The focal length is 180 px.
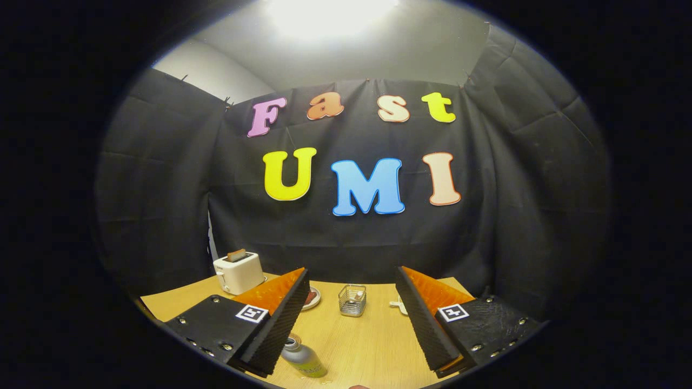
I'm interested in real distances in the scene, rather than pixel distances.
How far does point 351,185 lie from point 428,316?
0.750 metres

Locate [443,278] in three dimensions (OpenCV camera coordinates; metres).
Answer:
(0.409, 0.389, 0.634)

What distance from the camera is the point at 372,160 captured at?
79.9 centimetres

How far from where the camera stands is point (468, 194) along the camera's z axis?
71.3 centimetres

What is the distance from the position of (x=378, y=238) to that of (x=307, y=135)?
688mm

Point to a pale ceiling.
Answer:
(346,54)

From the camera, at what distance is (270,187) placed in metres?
0.856

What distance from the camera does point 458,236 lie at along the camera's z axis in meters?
0.706

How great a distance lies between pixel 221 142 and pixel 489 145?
5.477ft

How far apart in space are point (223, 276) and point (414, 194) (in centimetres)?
89.4

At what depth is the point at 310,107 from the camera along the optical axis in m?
0.886

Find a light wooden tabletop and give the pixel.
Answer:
(367, 346)

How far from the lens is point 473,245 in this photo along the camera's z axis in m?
0.684

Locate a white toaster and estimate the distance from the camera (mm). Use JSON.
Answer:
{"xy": [238, 273], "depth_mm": 509}

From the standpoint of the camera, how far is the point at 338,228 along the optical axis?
0.793 m

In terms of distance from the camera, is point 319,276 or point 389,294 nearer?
point 389,294

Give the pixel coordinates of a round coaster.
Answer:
(312,297)

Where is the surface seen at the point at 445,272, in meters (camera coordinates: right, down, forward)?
(0.454, 0.391, 0.701)

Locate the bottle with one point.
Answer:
(304, 357)

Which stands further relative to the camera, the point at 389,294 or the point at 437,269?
the point at 437,269

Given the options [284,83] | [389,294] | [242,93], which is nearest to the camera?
[389,294]

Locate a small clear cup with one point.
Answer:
(352,300)

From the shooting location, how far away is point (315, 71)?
1.692m
